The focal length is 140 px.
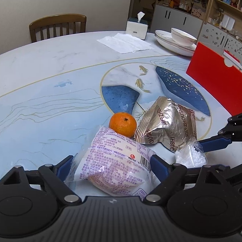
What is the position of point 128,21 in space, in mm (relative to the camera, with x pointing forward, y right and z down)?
(465, 35, -405)

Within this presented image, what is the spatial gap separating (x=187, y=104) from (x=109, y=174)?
0.234m

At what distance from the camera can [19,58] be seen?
31.4cm

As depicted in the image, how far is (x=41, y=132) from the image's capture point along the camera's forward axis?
6.97 inches

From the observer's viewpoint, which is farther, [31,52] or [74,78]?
[31,52]

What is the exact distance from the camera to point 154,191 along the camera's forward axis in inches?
2.59

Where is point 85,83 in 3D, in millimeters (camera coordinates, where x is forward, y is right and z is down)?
(262, -70, -74)

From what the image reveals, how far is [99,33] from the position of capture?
500mm

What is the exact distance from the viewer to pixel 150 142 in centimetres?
18.5

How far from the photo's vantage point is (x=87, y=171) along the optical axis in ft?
0.360

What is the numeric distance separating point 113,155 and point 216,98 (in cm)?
34.6

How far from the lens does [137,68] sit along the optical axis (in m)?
0.333

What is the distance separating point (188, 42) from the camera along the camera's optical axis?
0.429 m

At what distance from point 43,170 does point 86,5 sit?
4.241 feet

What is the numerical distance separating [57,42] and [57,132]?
397 mm

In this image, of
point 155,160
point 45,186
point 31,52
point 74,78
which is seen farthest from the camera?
point 31,52

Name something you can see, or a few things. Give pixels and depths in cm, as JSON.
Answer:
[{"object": "soft bun pack", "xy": [114, 167], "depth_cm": 11.5}]

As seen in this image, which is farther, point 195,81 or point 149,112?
point 195,81
